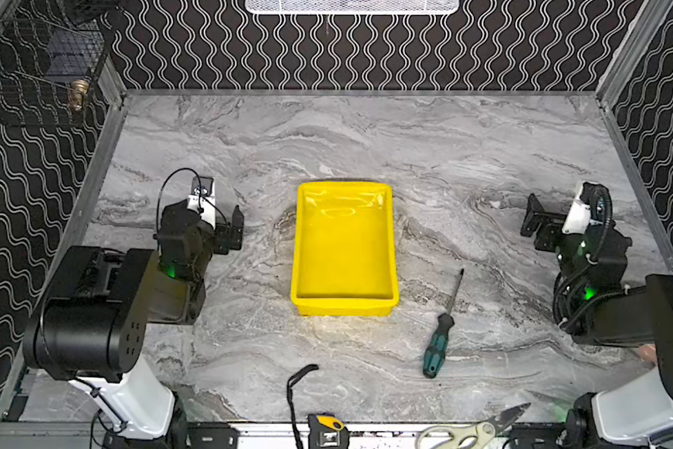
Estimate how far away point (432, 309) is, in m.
0.903
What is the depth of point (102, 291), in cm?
54.8
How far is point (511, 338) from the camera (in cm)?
87.1
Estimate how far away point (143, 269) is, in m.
0.525
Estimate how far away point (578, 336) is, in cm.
71.5
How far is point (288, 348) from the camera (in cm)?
86.0
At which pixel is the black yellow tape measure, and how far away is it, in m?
(328, 436), 0.747 m
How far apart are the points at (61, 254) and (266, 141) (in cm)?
47.0
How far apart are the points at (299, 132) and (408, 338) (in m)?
0.500
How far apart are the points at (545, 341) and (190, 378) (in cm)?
59.4
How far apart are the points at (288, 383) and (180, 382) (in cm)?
17.4
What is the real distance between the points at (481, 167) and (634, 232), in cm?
31.2
